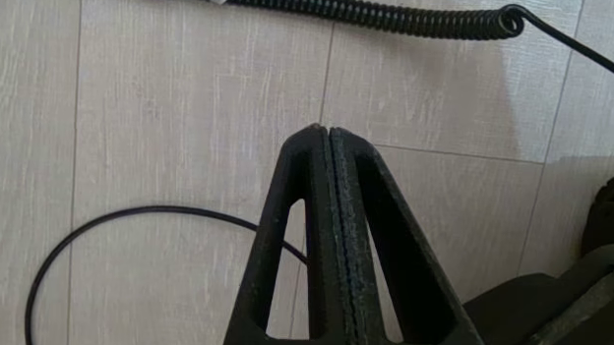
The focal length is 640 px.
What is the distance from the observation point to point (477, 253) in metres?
0.598

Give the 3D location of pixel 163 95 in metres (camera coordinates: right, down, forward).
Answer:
(-0.121, -0.065, 0.536)

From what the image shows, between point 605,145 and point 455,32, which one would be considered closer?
point 455,32

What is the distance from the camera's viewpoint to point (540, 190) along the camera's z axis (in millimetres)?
587

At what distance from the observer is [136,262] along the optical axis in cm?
57.4

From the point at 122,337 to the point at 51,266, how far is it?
0.308ft

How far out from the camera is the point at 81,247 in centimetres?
56.6

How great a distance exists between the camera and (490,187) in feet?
1.910

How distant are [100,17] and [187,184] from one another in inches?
6.19

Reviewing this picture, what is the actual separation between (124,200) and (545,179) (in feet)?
1.231

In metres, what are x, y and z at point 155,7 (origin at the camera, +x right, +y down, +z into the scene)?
(-0.123, -0.134, 0.515)

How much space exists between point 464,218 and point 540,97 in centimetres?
12.4

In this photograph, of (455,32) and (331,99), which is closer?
(455,32)

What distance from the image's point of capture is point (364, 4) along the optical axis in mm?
510

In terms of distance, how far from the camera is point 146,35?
52.1 cm

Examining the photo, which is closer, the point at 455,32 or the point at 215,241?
the point at 455,32

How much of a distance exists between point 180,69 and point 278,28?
8.9cm

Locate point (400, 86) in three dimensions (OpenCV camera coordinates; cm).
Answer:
(7.9, -7.4, 55.2)

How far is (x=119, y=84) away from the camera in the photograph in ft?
1.738

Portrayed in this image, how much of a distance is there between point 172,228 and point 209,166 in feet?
0.218

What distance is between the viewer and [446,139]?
56.7 cm
